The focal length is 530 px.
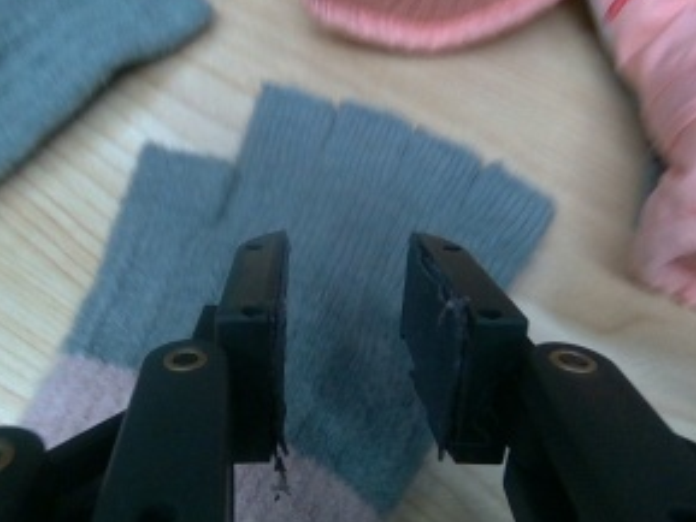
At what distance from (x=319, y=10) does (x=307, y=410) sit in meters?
0.120

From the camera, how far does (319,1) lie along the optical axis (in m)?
0.160

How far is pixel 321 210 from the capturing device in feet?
0.476

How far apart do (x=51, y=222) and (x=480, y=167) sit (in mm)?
127

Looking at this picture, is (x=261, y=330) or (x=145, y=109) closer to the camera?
(x=261, y=330)

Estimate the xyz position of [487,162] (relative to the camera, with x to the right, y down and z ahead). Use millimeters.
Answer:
(43, -31, 169)

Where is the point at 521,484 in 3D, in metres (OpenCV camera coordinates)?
(0.022, 0.029, 0.070)

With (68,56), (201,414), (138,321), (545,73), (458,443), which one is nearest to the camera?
(201,414)

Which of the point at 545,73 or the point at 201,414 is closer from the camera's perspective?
the point at 201,414

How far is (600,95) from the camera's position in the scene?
0.600 ft

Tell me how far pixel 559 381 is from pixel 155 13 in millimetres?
164

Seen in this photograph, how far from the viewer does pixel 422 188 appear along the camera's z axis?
0.502ft

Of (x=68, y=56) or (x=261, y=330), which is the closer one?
(x=261, y=330)

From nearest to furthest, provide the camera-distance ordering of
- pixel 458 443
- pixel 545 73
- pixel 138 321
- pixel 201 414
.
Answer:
1. pixel 201 414
2. pixel 458 443
3. pixel 138 321
4. pixel 545 73

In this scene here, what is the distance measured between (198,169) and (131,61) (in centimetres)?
5.6

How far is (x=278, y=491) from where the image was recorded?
0.402 feet

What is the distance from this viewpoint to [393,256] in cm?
14.5

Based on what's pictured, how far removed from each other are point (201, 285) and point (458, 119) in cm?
9.9

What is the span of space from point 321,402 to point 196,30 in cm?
12.9

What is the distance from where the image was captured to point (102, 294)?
0.137 m

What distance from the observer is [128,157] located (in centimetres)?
15.6

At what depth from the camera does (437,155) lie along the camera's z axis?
0.516 ft

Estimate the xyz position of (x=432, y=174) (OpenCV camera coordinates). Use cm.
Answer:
(2.4, -2.5, 15.5)
